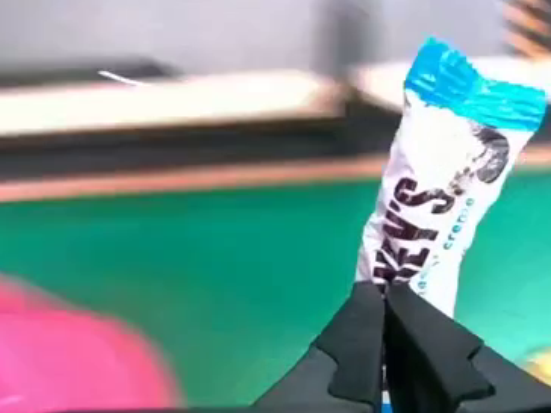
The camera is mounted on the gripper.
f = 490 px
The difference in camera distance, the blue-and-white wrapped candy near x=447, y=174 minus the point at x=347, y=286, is -0.132 meters.
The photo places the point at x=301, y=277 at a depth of 0.233 meters.
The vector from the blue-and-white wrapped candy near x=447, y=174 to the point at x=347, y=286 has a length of 0.139 meters.
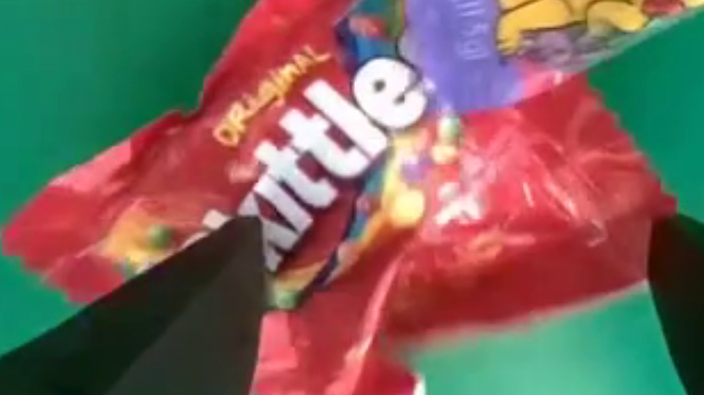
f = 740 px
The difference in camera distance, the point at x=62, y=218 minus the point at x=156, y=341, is 0.042 meters.
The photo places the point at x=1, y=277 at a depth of 0.136 meters.
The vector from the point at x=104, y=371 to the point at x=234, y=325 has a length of 0.027 meters.
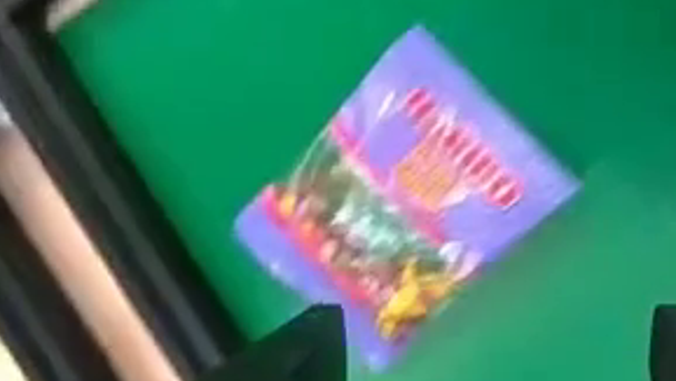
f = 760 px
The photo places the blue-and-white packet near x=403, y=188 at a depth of 0.244 meters.
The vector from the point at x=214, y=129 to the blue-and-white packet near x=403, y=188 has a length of 0.074 meters.
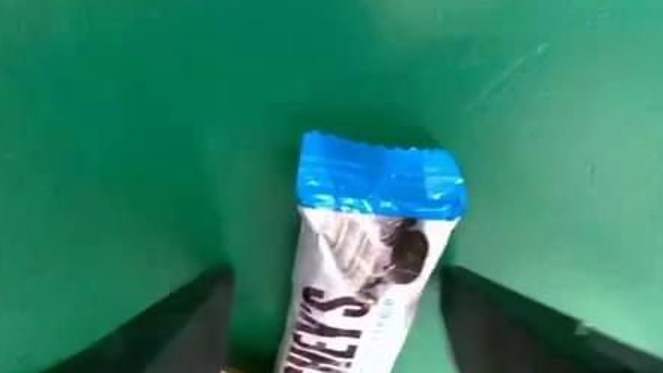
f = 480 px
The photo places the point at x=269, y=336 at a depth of 0.112 meters.
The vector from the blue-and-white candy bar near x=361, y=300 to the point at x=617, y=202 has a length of 0.060 meters.
